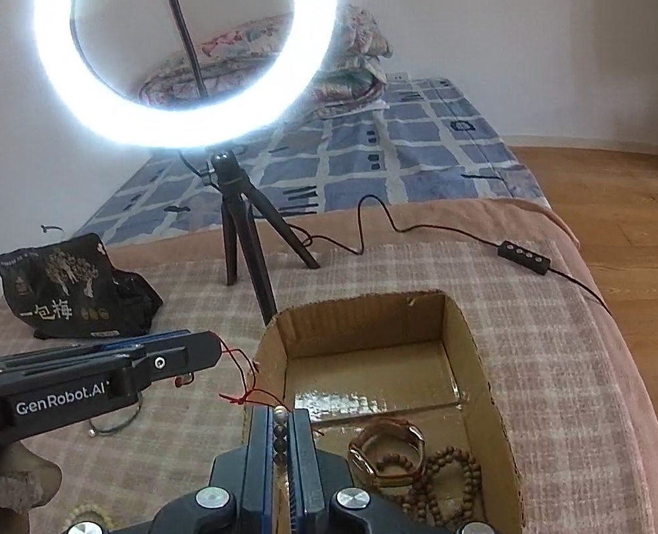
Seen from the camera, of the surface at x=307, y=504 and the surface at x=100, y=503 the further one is the surface at x=100, y=503.
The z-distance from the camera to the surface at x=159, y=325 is 48.1 centimeters.
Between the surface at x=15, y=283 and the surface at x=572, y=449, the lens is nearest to the surface at x=572, y=449.
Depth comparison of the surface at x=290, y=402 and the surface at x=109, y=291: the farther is the surface at x=109, y=291.
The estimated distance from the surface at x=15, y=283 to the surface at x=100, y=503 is 35.4 centimeters.
